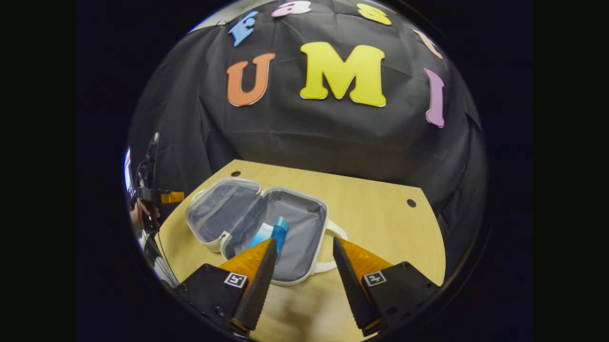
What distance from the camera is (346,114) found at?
59.7 centimetres

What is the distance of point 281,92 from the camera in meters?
0.597

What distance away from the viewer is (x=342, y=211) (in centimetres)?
54.0

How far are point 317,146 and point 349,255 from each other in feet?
2.234

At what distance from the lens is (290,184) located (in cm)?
69.3

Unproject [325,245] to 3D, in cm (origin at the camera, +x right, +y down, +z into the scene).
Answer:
(6.5, 19.5, 41.7)

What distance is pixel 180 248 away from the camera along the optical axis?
13.32 inches

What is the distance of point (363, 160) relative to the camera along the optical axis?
0.708 meters

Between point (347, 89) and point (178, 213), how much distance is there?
2.971ft

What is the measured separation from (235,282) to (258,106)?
0.812m

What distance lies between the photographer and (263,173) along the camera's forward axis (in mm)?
771

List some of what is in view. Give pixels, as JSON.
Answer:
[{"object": "blue tube", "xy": [279, 232]}]

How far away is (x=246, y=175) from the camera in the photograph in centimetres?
75.0

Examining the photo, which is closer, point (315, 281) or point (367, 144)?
point (315, 281)

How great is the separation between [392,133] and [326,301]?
0.736 meters

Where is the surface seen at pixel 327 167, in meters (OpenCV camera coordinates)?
(0.126, -0.104, 0.791)

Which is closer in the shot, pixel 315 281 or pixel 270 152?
pixel 315 281

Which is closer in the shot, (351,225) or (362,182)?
(351,225)
